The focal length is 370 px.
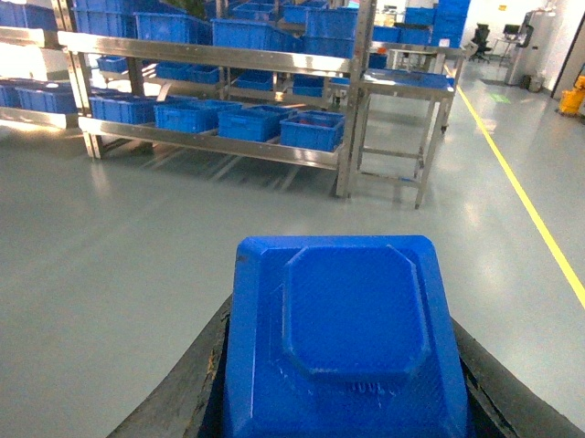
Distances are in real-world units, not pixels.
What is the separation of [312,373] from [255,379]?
1.0cm

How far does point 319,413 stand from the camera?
0.205 feet

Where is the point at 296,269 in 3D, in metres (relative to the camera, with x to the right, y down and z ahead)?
(-0.001, 0.008, 0.074)

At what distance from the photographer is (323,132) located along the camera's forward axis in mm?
2125

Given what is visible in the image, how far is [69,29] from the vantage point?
230.1 cm

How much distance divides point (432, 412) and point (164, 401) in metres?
0.045

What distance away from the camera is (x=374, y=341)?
67 mm

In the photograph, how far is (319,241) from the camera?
79mm

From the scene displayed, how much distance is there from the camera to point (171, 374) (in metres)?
0.069

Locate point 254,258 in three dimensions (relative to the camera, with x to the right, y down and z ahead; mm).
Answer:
(-10, 6, 76)

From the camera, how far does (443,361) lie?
0.067 m

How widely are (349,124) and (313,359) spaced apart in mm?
2195

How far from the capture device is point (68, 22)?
2.287 metres

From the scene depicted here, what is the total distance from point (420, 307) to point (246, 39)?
7.298ft

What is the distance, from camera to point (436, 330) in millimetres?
70

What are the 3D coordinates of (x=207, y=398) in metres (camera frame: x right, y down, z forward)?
(-0.016, 0.029, 0.062)

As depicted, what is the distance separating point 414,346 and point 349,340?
12 millimetres
